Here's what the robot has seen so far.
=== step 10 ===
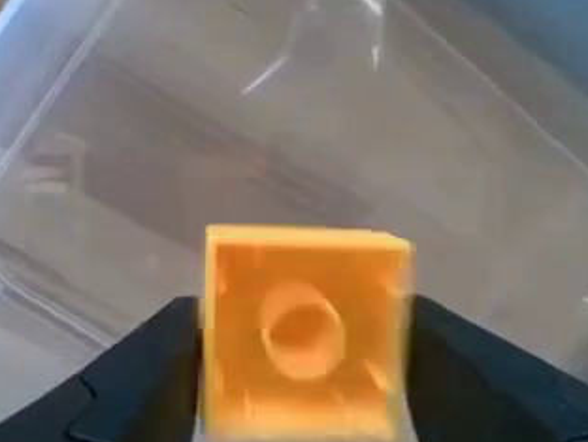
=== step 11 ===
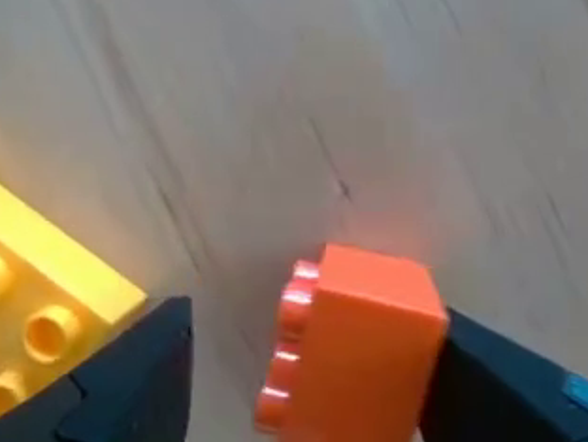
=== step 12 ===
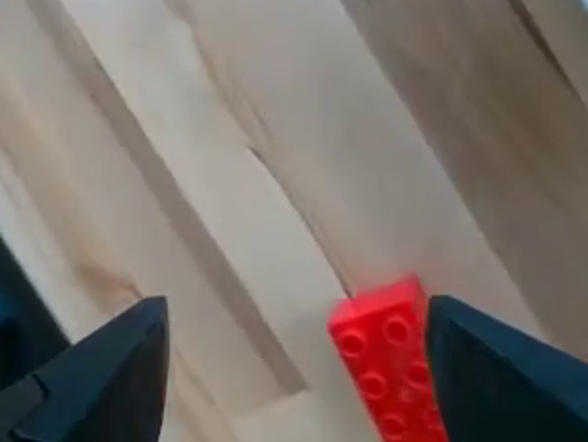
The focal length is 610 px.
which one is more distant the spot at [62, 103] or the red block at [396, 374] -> The spot at [62, 103] is farther.
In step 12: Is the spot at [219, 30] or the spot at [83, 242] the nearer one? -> The spot at [219, 30] is closest.
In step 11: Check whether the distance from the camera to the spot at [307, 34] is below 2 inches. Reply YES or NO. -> NO
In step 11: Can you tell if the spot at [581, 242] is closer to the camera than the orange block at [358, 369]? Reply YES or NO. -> NO
